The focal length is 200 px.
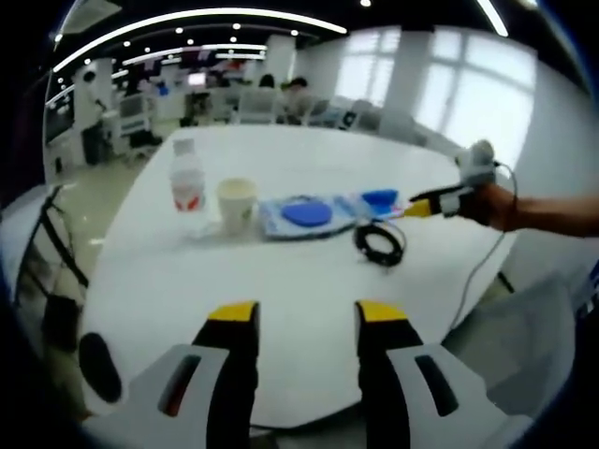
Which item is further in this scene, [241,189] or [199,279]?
[241,189]

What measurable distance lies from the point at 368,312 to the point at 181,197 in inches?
11.12

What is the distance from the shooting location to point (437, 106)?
1.96 meters

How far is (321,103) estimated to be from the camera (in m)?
2.45

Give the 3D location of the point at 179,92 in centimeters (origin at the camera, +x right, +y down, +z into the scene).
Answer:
(-292.9, -295.3, 316.5)

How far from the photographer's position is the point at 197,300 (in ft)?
0.75

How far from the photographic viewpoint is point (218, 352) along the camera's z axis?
6.0cm

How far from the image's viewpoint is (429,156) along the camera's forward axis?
4.342ft

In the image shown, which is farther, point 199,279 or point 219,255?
point 219,255

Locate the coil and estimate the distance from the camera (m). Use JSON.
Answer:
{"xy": [379, 244], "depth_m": 0.385}

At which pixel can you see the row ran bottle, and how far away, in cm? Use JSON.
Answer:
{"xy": [187, 178], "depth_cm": 24.4}

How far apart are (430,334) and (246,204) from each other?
0.36 m

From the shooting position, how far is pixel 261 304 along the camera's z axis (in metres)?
0.25

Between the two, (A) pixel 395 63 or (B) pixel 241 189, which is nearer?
(B) pixel 241 189

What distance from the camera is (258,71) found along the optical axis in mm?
4487

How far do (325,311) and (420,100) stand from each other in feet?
10.43

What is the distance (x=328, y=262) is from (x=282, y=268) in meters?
0.08

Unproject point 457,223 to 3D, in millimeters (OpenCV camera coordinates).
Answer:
(509, 9, 531)

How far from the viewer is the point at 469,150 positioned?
8.92 inches
